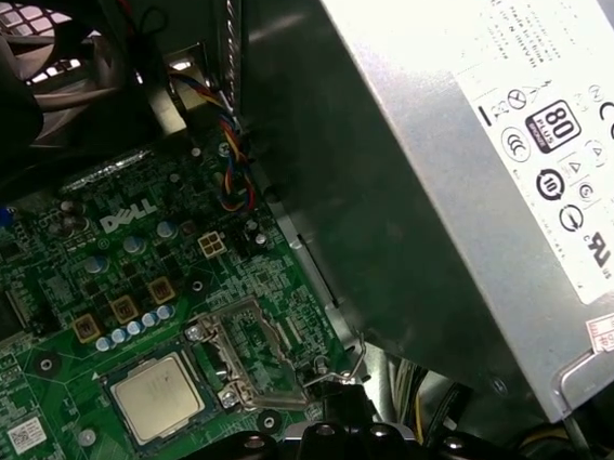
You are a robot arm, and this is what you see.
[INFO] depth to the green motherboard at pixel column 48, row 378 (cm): 19.8
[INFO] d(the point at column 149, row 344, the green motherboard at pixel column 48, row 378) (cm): 4.6
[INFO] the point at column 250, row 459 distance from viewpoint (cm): 9.1
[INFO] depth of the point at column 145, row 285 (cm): 20.9
